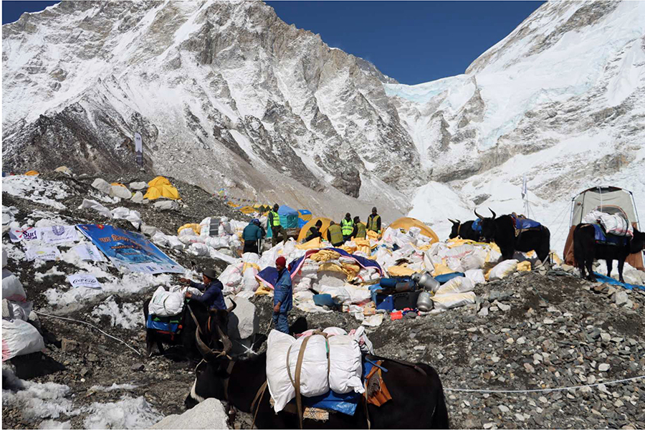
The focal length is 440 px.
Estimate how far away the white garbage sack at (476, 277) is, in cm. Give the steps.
Edge pixels: (465, 276), (484, 276)
Real size ≈ 30.9 cm
Size in pixels = 484 − 465 = 19 px
Distance from the camera = focal length × real size ÷ size in pixels = 440 × 30.9 ÷ 19 = 715.6 cm
